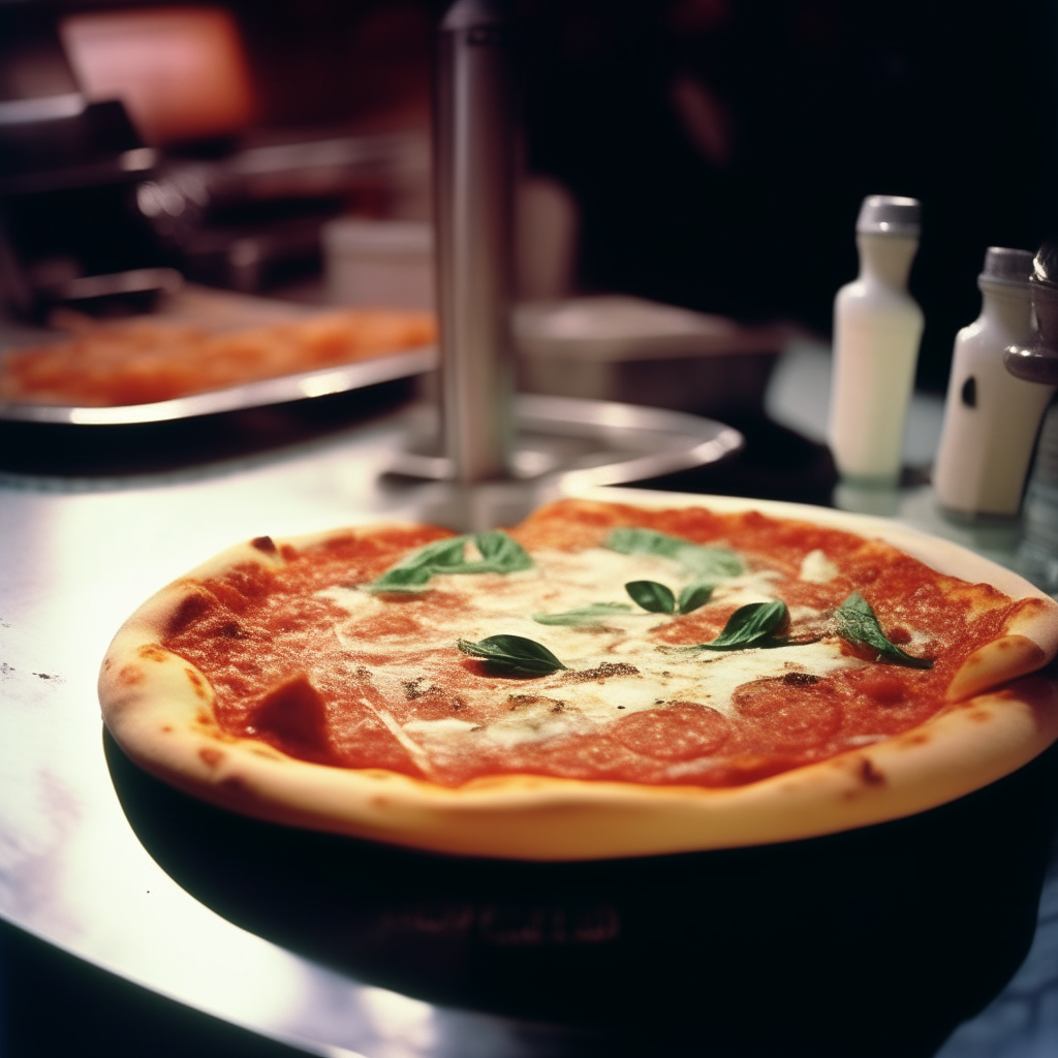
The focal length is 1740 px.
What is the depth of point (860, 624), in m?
0.615
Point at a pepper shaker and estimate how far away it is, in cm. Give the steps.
Position in the image: (990, 399)
Endpoints: (975, 516), (1009, 249)
Apparent size = sqrt((1009 - 975)^2 + (516 - 249)^2) = 269 px
Real size ≈ 11.4 cm
Depth = focal length * real size / apparent size = 1740 * 11.4 / 269 = 73.7 cm
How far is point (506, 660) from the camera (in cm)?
59.9
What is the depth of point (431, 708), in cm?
57.8
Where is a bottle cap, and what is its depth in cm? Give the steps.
Position in the image: (890, 216)
Endpoints: (860, 215), (921, 216)
Apparent size = sqrt((921 - 860)^2 + (216 - 215)^2) = 61 px
Real size ≈ 2.7 cm
Depth = focal length * real size / apparent size = 1740 * 2.7 / 61 = 77.0 cm
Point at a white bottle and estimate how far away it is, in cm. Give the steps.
Position in the image: (876, 345)
Endpoints: (864, 483), (889, 194)
Apparent size = sqrt((889 - 864)^2 + (483 - 194)^2) = 290 px
Real size ≈ 13.0 cm
Depth = focal length * real size / apparent size = 1740 * 13.0 / 290 = 78.0 cm
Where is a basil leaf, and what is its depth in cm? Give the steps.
Position in the image: (454, 561)
Endpoints: (367, 586), (524, 548)
Apparent size = sqrt((524 - 367)^2 + (586 - 548)^2) = 162 px
Real size ≈ 6.4 cm
Depth = focal length * real size / apparent size = 1740 * 6.4 / 162 = 68.7 cm
